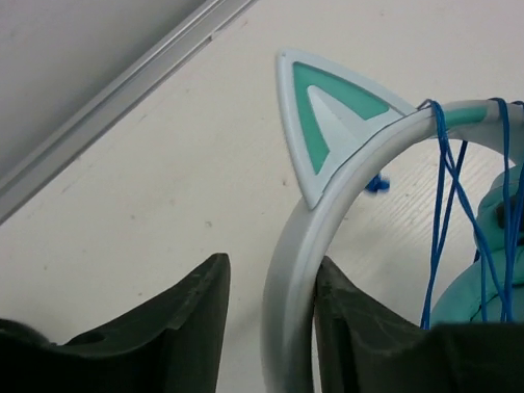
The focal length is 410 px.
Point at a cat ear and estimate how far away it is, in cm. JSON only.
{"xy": [328, 120], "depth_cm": 13.0}
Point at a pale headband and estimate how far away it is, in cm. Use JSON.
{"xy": [298, 318], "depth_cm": 12.2}
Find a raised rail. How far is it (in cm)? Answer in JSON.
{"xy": [104, 120], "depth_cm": 46.5}
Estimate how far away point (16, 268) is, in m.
0.423
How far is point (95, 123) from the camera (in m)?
0.466
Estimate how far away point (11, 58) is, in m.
0.395
